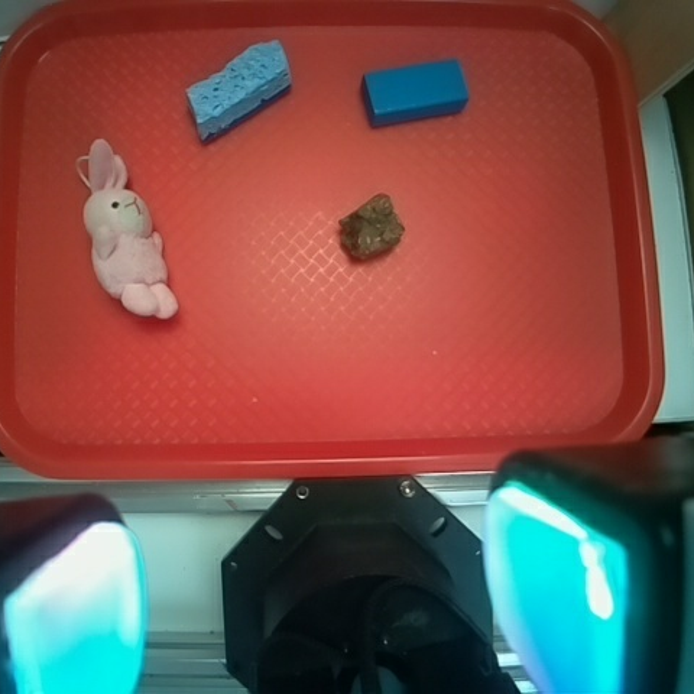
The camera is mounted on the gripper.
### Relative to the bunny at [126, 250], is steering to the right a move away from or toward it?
away from

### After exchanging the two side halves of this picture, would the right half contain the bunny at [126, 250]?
yes

